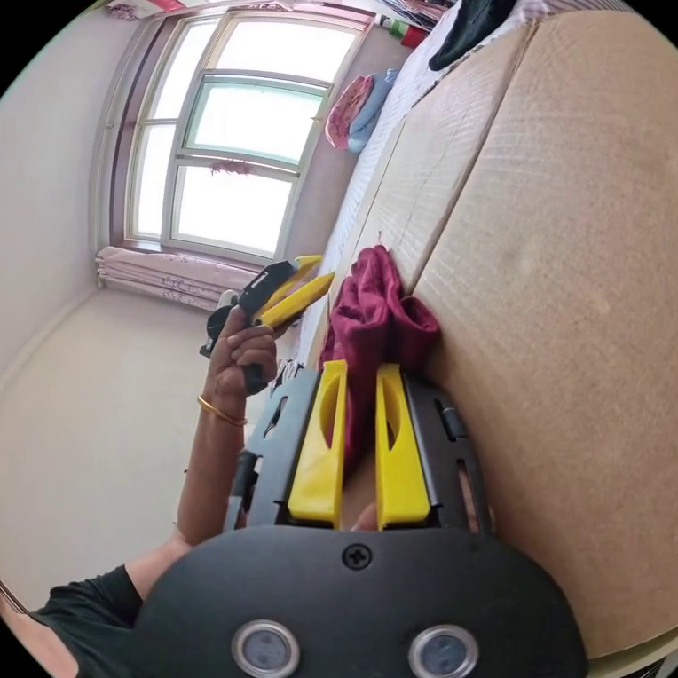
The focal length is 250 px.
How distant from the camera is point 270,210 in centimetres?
321.6

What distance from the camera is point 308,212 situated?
298.8cm

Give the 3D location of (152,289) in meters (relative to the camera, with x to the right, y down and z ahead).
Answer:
(-2.790, -0.791, 3.139)

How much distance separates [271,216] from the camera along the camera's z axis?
3.273 meters

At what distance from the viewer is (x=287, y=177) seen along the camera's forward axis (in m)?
2.939

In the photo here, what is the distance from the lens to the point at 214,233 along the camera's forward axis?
11.028 feet

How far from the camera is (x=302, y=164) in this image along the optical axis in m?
2.742

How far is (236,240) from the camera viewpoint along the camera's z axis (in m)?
3.458

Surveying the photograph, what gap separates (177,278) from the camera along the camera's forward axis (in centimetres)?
314.4

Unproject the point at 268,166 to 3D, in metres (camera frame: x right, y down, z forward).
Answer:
(-0.955, -2.284, 2.835)

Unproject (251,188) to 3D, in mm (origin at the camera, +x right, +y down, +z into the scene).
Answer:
(-1213, -2069, 3016)

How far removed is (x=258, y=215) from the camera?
3.247 metres
